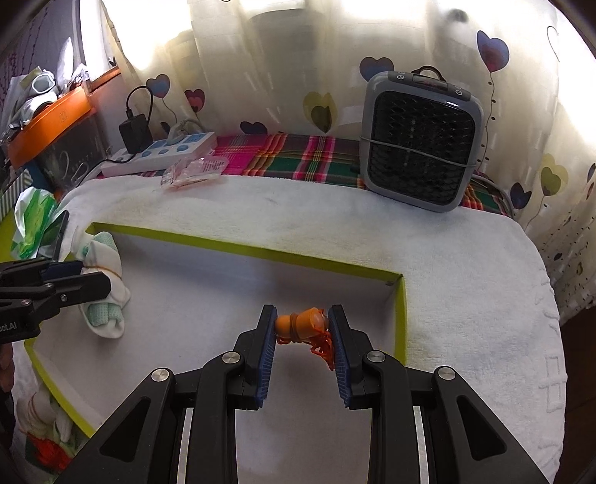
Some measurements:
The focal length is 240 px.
For this photo, is point column 301, row 208 or point column 321, row 391 closer to the camera? Answer: point column 321, row 391
Find the distance between point column 298, row 169 and the camera. Use centimeters. Just the number. Answer: 28.7
Distance of point column 250, row 282 from the lens (centimeters)? Just the number. Answer: 15.4
Which has the lower depth value, point column 231, row 302 or point column 244, row 125? Answer: point column 231, row 302
